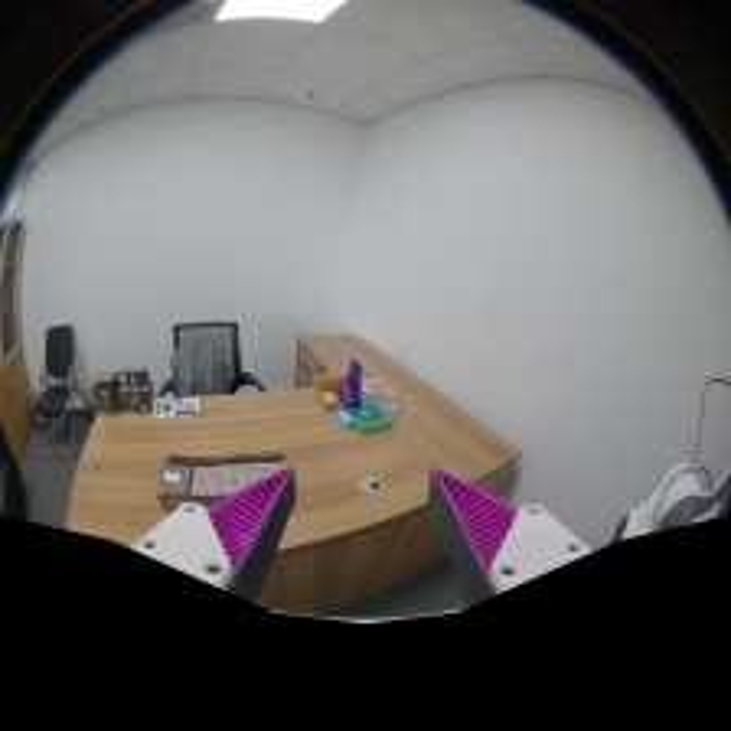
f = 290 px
- Measure point 582,510 to point 513,334, straight line.
a) 32 inches
b) 23 inches
- a) 32 inches
- If you measured straight from point 425,569 to point 445,416 with a ruler, what would you get?
a) 31 inches
b) 43 inches
- a) 31 inches
- Does the camera see point 370,520 at a greater distance than point 399,194?
a) Yes
b) No
- b) No
- Let me know the depth of point 517,295.
a) 41 inches
b) 59 inches
c) 86 inches
- a) 41 inches
- What distance separates point 582,510 from the camera?
a) 30 inches
b) 19 inches
c) 74 inches
d) 47 inches
- a) 30 inches
- What's the camera's distance to point 513,334?
a) 93 inches
b) 43 inches
- b) 43 inches
- How long would a straight line from point 370,520 to point 399,194 be?
a) 71 inches
b) 35 inches
c) 294 inches
d) 144 inches
- a) 71 inches
- How far is point 445,416 from me, looking through this camera?
a) 28 inches
b) 82 inches
c) 48 inches
- c) 48 inches
